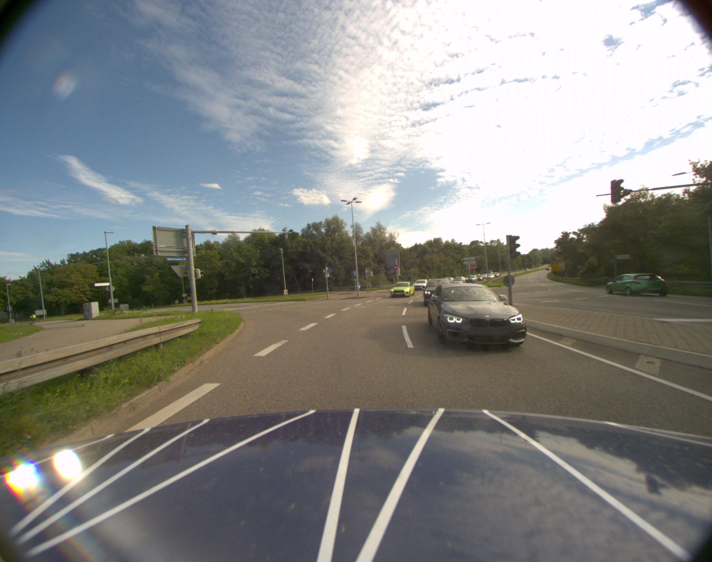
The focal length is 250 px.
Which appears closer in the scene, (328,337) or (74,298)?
(328,337)

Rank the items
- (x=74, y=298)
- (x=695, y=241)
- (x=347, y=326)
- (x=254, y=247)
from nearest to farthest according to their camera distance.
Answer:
(x=347, y=326)
(x=695, y=241)
(x=254, y=247)
(x=74, y=298)

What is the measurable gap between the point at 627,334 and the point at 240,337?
1040 centimetres

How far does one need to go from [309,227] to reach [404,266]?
1084 inches

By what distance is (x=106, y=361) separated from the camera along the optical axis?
360 centimetres

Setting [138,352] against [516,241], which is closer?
[138,352]

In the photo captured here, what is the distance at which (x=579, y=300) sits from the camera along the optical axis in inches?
596

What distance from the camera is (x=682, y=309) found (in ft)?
33.9

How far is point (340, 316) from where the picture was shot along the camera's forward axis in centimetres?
1241

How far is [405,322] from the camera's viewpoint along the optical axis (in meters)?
10.0

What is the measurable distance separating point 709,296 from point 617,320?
12.9m

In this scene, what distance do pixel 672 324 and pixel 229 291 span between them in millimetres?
70334

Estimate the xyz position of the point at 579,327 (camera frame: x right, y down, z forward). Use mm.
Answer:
(6344, 1253, 7155)

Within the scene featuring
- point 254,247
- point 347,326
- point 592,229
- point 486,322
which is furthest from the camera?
point 254,247

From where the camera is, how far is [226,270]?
44.2 metres

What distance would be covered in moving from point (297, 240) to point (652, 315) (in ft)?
163

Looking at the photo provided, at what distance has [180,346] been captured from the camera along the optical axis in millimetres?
5678

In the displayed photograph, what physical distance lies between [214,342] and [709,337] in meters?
11.5

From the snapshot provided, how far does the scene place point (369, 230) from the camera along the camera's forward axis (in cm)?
6378

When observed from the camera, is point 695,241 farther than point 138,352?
Yes

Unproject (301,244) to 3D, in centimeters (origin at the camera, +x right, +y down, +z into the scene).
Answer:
(-1079, -762, 4855)

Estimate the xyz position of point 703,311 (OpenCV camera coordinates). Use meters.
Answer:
(13.63, 1.07, 9.85)

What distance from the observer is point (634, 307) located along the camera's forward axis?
37.4ft
